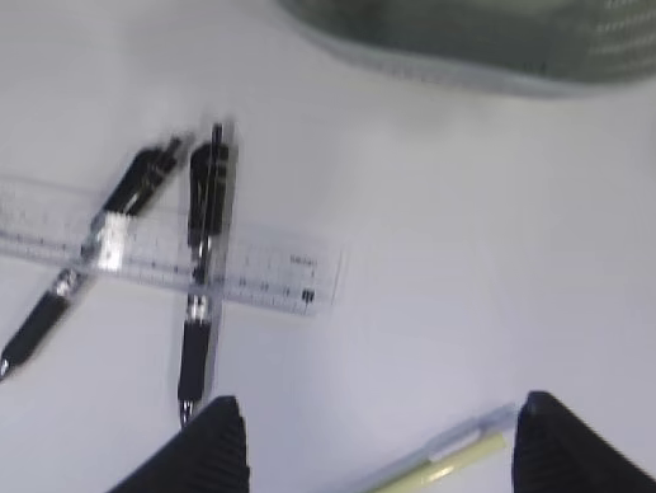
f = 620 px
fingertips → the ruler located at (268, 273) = 16.8 cm.
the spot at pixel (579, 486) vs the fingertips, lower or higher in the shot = Lower.
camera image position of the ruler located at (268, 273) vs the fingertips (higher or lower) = Higher.
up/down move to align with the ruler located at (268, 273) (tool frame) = Down 3.9 cm.
